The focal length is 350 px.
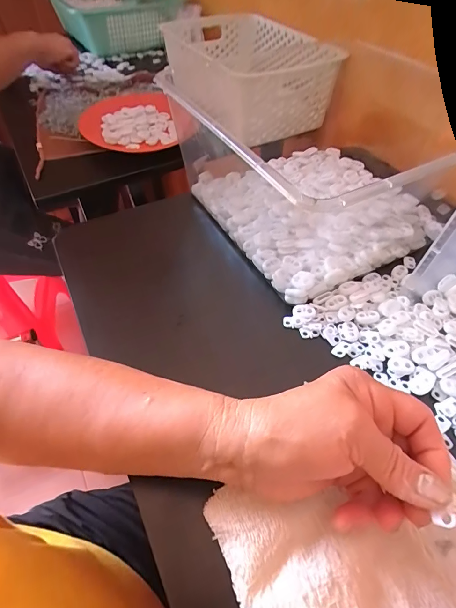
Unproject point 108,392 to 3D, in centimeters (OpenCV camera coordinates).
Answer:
(-8.1, 6.0, 23.7)

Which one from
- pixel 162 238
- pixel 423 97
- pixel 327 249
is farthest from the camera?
pixel 423 97

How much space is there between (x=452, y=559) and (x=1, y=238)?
87.7 cm

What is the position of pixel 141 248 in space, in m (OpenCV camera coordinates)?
(-0.118, -0.076, 0.475)

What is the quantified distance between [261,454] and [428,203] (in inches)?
16.54

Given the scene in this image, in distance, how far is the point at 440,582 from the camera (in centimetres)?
21.0

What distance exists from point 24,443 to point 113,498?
0.795 feet

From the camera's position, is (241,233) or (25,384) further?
(241,233)

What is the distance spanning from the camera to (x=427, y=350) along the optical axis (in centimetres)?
31.5

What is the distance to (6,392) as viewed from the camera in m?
0.240

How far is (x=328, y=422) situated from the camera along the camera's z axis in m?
0.189

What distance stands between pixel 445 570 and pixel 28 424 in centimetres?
27.8

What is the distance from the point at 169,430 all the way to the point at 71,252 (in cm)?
33.3

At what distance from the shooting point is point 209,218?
1.516ft

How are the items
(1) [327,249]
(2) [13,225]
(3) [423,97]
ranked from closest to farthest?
1. (1) [327,249]
2. (3) [423,97]
3. (2) [13,225]

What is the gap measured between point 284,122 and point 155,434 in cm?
54.2

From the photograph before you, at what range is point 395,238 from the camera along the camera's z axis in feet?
1.312

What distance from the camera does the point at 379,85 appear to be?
0.555m

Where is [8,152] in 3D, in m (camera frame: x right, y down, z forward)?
(-0.482, -0.333, 0.765)

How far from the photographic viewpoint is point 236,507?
0.763ft

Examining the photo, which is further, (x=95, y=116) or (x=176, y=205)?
(x=95, y=116)

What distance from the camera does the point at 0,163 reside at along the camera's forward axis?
765 millimetres

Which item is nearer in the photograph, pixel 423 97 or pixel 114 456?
pixel 114 456
